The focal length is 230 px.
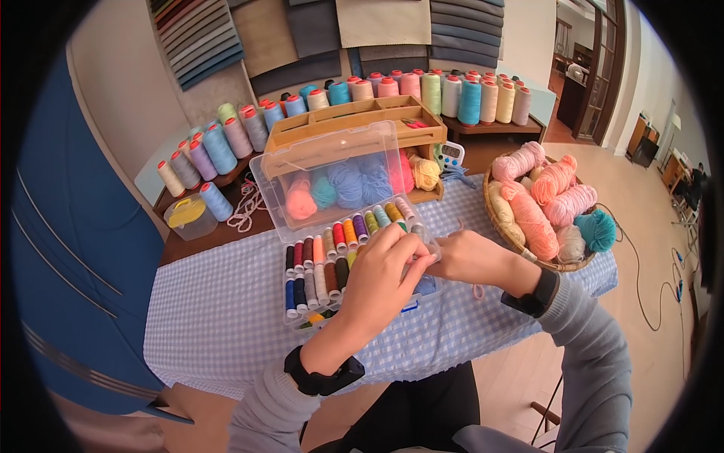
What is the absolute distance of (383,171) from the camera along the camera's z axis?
0.433 meters

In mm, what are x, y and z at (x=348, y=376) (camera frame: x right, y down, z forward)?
(-19, 177, 251)

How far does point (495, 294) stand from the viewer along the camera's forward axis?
33.5 centimetres

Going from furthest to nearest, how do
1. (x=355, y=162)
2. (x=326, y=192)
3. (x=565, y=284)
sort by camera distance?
(x=355, y=162), (x=326, y=192), (x=565, y=284)

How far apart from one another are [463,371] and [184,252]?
2.506 ft

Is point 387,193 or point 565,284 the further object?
point 387,193

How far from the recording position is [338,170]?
1.419ft

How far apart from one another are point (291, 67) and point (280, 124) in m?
0.179

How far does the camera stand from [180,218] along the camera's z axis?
44.2 cm

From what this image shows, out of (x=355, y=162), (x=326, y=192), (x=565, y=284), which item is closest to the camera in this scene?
(x=565, y=284)

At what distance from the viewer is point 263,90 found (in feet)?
1.653

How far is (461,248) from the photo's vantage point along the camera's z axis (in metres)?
0.264

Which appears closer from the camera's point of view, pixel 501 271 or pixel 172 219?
pixel 501 271

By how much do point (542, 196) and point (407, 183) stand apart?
267 mm

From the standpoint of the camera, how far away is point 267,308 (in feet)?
1.220

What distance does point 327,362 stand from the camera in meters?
0.215

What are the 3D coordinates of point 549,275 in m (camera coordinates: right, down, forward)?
(0.231, 0.051, 0.215)

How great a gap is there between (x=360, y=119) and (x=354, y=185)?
0.431ft

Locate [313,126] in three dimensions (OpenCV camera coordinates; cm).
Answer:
(-9.6, -20.7, 40.4)

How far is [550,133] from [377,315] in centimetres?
317.3

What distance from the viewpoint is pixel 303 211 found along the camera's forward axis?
43.1 centimetres

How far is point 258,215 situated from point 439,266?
0.422 metres

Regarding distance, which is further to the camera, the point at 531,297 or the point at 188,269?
the point at 188,269
